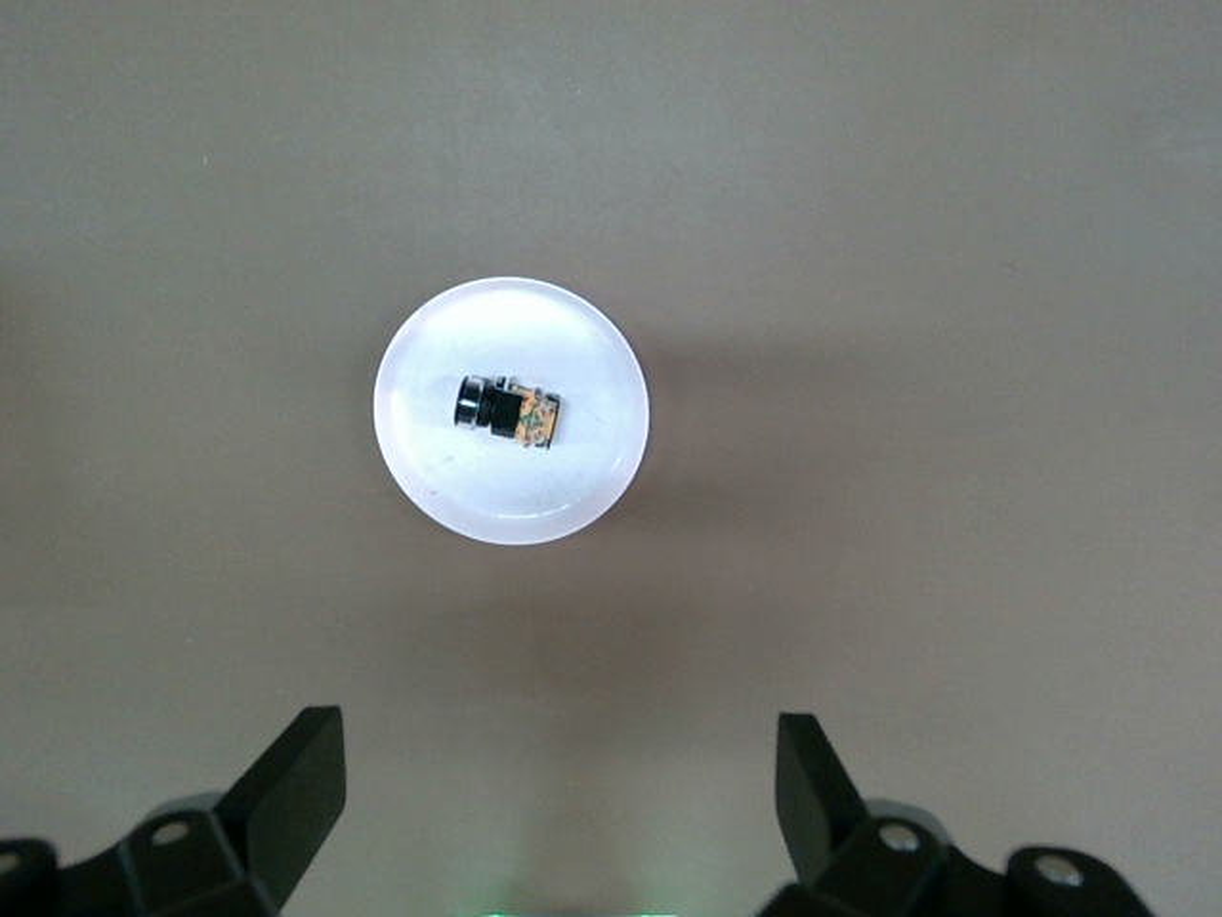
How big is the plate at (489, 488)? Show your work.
Actual size: about 18.4 cm
Edges: (375, 410), (648, 410)
Size in the image = 648 - 375 = 273 px
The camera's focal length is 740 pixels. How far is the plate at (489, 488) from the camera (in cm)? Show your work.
Distance = focal length * actual size / size in the image = 740 * 18.4 / 273 = 49.9 cm
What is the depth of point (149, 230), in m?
0.478
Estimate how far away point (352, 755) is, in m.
0.594
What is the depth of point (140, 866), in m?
0.099
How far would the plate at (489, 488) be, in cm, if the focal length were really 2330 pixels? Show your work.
Distance = focal length * actual size / size in the image = 2330 * 18.4 / 273 = 157.0 cm
